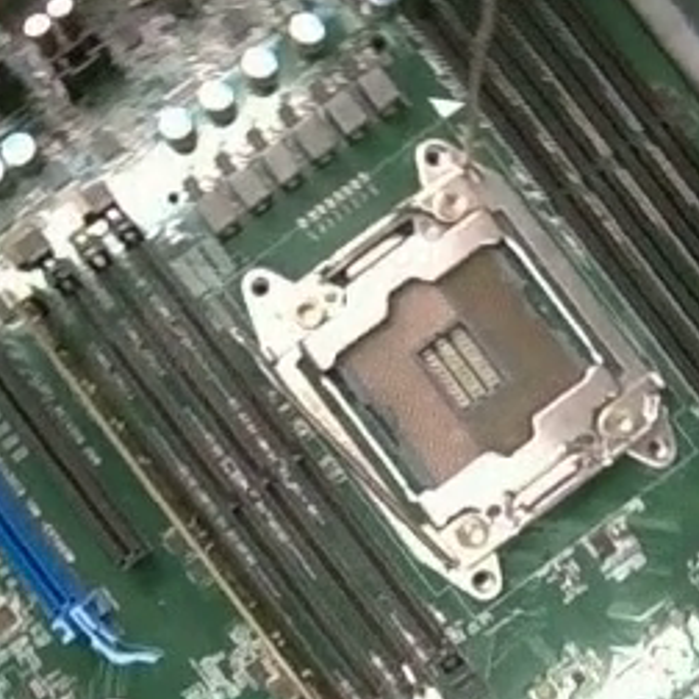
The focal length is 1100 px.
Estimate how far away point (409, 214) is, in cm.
28.0
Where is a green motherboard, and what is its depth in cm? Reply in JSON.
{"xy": [653, 675], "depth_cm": 28.0}
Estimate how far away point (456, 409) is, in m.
0.28
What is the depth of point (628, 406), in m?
0.28
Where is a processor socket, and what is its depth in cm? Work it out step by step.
Position in the image: (447, 350)
Edges: (358, 236), (563, 498)
Apparent span = √((563 - 358)² + (498 - 236)²) = 333 px
Actual span ≈ 8.5 cm
Distance = focal length × actual span / apparent span = 1100 × 8.5 / 333 = 28.1 cm
